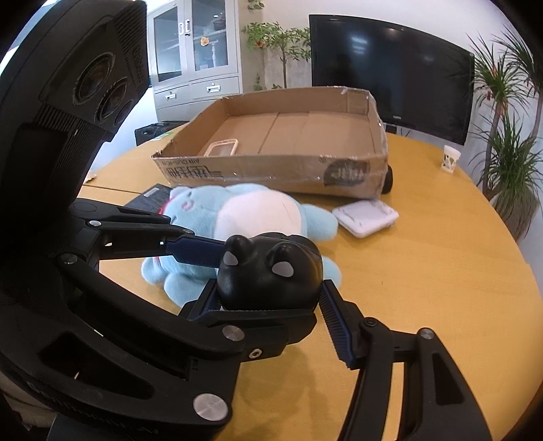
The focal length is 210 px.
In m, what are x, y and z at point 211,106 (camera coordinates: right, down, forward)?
(-0.159, -0.328, 0.499)

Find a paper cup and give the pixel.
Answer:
(451, 158)

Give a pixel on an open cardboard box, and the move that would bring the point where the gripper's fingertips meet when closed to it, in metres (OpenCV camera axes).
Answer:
(272, 170), offset (0.005, -0.115, 0.170)

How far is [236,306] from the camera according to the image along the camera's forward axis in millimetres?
88

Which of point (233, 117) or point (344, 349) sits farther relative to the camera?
point (233, 117)

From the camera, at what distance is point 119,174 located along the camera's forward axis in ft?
1.701

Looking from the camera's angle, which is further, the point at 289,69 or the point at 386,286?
the point at 289,69

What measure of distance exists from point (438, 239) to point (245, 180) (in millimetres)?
341

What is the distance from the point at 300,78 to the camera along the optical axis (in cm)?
121.3

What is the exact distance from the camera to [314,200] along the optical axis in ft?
1.115

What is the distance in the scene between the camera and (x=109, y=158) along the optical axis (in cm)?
113.0

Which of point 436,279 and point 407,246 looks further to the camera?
point 407,246

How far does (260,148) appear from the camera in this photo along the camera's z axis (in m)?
0.429

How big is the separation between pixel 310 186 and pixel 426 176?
39.6 centimetres

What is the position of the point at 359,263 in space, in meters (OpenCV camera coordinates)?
(0.113, 0.049, 0.239)

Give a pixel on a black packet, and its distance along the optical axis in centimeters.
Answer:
(149, 199), 30.1 centimeters

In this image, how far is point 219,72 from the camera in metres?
1.026

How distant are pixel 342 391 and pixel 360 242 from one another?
194 mm

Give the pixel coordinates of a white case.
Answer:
(364, 217)

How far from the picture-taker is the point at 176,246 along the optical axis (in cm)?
11.5

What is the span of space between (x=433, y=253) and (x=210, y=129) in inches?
22.62
